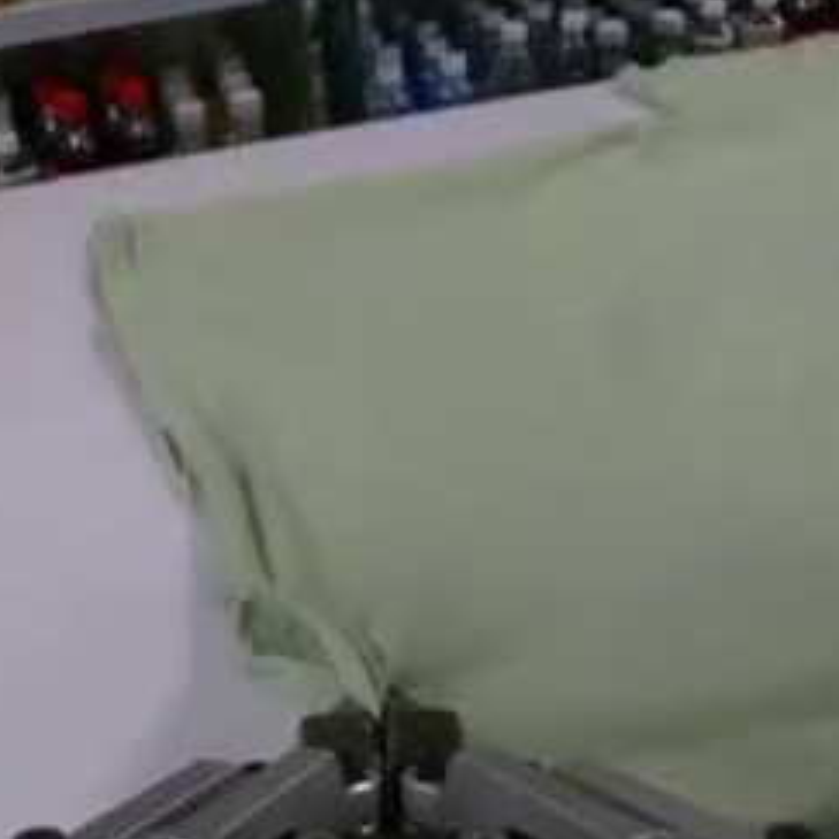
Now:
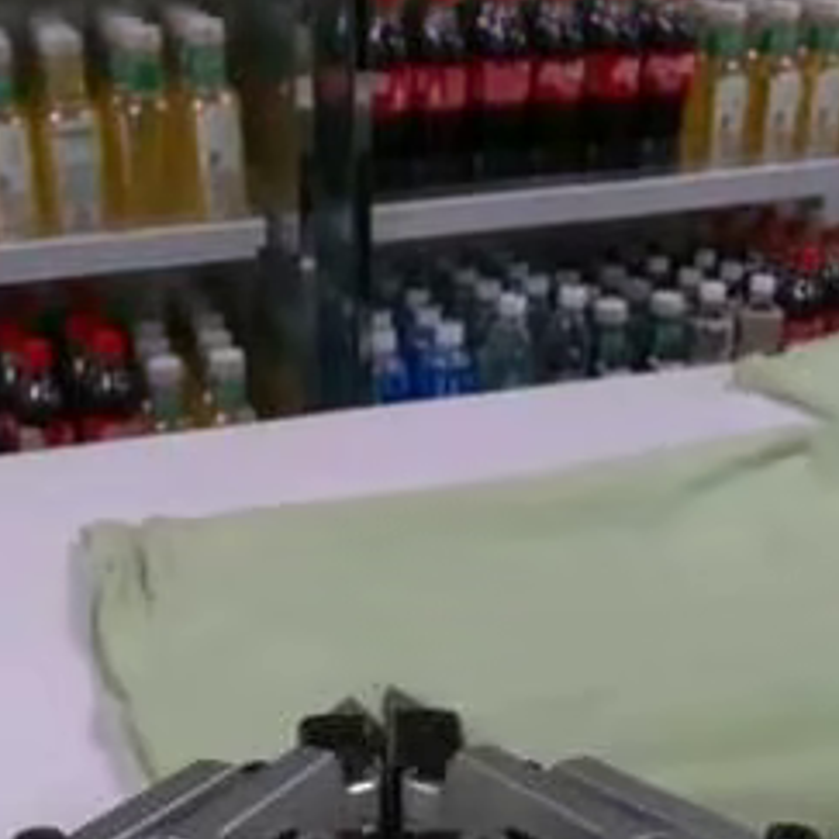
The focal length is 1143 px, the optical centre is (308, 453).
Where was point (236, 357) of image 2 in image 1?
[254, 97]
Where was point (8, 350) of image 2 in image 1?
[47, 103]
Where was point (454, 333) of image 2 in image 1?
[458, 63]
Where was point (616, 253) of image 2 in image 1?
out of view
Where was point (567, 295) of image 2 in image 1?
[569, 19]
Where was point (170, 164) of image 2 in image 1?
out of view
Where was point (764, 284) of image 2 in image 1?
out of view
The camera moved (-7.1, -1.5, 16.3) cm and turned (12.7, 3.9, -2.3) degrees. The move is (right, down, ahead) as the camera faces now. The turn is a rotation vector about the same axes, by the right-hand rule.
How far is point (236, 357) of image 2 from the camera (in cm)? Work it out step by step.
Same point in image 1: (254, 97)
Lens distortion: small
Without the rotation = (254, 97) rotated by (-12.7, -3.9, 2.3) degrees = (188, 357)
Parallax in x = 188 - 236 = -48 px
Pixels from centre = 188 - 308 = -120 px
Depth = (focal length × move right - pixels from centre × move ahead) / parallax = (1143 × (-7.1) - (-120) × 16.3) / (-48) = (-8115.3 - (-1956)) / (-48) = -6159.3 / (-48) = 128.3 cm
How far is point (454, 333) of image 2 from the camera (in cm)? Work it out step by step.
Same point in image 1: (458, 63)
Lens distortion: small
Without the rotation = (458, 63) rotated by (-12.7, -3.9, 2.3) degrees = (384, 336)
Parallax in x = 384 - 454 = -70 px
Pixels from centre = 384 - 308 = 76 px
Depth = (focal length × move right - pixels from centre × move ahead) / parallax = (1143 × (-7.1) - 76 × 16.3) / (-70) = (-8115.3 - 1238.8) / (-70) = -9354.1 / (-70) = 133.6 cm
